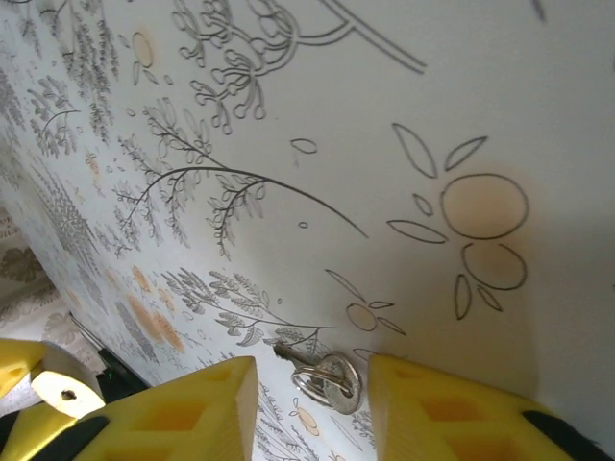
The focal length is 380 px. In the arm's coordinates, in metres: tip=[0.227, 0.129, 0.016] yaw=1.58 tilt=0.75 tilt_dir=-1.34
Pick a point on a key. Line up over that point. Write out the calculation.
Key: pixel (326, 376)
Going straight down, the gripper lands at: (342, 346)
Gap right in the image ≈ -0.005 m
Gap up in the image ≈ -0.017 m
Image right, in the arm's axes = (cos(yaw), sin(yaw)) = (cos(1.58), sin(1.58)) = (-0.009, 1.000)
Image up, in the arm's axes = (-sin(yaw), cos(yaw)) = (-1.000, -0.009)
Move = gap right × image right + gap up × image up = -0.005 × (-0.009, 1.000) + (-0.017) × (-1.000, -0.009) = (0.017, -0.005) m
New position = tip + move = (0.227, 0.129) + (0.017, -0.005) = (0.244, 0.124) m
Distance to move = √(0.017² + (-0.005)²) = 0.018 m
Lined up already (within 0.02 m)? 0.018 < 0.02, so yes
